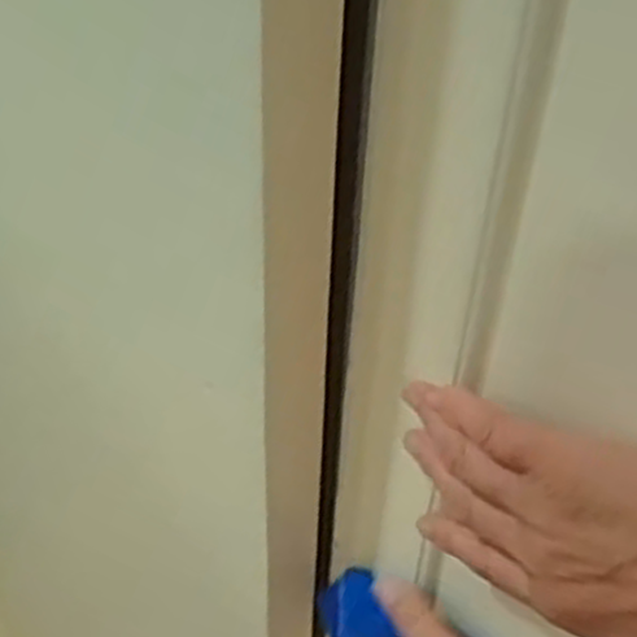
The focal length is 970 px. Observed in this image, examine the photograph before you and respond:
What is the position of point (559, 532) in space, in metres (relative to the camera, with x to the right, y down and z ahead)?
(0.088, 0.079, 0.363)

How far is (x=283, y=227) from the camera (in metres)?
0.441

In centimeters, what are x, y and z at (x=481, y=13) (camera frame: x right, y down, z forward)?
(5.5, -10.4, 36.5)

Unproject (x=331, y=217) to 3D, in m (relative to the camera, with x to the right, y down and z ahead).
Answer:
(0.005, -0.043, 0.439)

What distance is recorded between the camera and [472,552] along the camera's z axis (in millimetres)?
429

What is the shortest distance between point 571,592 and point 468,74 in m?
0.196

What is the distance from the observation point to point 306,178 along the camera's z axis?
1.403ft

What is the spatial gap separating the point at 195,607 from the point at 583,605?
37.51 inches

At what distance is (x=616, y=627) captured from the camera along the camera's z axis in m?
0.361

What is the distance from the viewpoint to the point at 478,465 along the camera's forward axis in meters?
0.391

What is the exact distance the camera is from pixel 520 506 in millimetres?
378

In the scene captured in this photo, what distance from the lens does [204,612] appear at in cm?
122.9

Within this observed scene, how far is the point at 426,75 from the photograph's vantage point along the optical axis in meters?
0.392

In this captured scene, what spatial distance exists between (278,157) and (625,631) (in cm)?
23.2

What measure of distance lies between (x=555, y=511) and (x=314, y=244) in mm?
160

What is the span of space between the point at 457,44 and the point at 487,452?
0.151 metres

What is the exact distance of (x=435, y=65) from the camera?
388 millimetres
